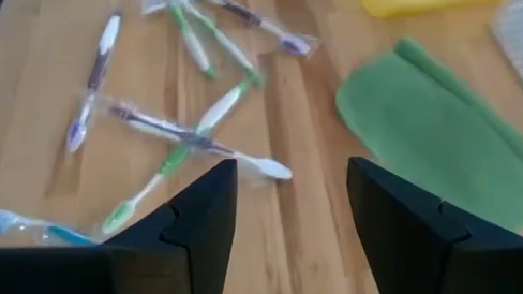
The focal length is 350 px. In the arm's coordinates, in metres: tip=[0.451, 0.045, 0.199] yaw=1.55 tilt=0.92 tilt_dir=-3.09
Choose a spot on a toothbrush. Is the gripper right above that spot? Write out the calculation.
Toothbrush: at (192, 42)
Where the gripper would land: (301, 265)
Gap right in the picture: about -0.107 m
Gap up in the picture: about 0.223 m
Picture right, in the arm's axes = (cos(yaw), sin(yaw)) = (cos(1.55), sin(1.55)) = (0.021, 1.000)
Picture up, in the arm's axes = (-sin(yaw), cos(yaw)) = (-1.000, 0.021)
Move = gap right * picture right + gap up * picture up = -0.107 * (0.021, 1.000) + 0.223 * (-1.000, 0.021) = (-0.225, -0.102) m
New position = tip + move = (0.451, 0.045) + (-0.225, -0.102) = (0.226, -0.057) m
Length of the move = sqrt((-0.225)^2 + (-0.102)^2) = 0.247 m
Lined up (within 0.02 m)? 0.247 >= 0.02, so no
